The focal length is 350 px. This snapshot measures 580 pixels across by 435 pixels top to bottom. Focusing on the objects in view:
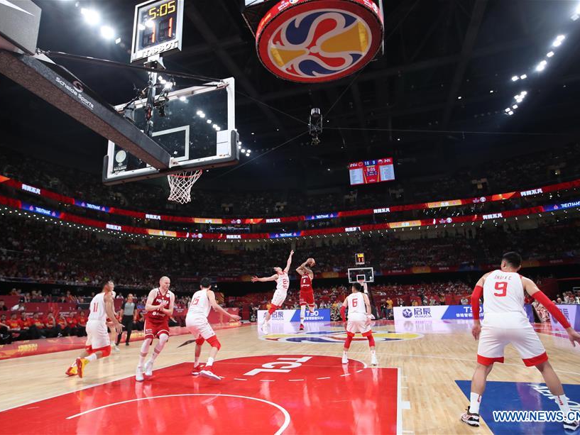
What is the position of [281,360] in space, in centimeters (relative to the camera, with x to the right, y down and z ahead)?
(-21, 344, 830)

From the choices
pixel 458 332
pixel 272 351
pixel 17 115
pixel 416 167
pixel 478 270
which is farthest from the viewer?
pixel 416 167

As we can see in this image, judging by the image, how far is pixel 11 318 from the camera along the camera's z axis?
13.9 m

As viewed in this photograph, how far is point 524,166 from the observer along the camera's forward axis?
34.1m

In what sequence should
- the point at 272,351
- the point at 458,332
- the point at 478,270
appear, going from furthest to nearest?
the point at 478,270, the point at 458,332, the point at 272,351

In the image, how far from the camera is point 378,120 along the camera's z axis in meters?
28.5

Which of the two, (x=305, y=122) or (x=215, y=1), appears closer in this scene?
(x=215, y=1)

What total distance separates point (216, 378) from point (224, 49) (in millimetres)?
17966

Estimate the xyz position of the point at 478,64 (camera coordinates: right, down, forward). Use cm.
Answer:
(1236, -1004, 2278)

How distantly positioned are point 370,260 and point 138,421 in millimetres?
34339

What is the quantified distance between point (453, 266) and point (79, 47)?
33516 millimetres

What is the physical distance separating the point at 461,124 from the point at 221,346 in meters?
29.7

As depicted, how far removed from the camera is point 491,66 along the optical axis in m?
22.9

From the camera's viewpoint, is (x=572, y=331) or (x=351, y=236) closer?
(x=572, y=331)

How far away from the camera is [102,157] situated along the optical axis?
33.0 meters

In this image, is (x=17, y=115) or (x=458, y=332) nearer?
(x=458, y=332)

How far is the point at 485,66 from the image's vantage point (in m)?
23.0

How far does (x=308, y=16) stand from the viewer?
29.4 ft

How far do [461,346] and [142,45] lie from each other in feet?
36.0

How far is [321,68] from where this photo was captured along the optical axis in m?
10.9

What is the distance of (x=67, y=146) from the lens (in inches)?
1211

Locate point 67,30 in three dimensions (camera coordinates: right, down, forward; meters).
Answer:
(-11.15, -9.37, 17.21)

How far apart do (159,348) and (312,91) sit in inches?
788
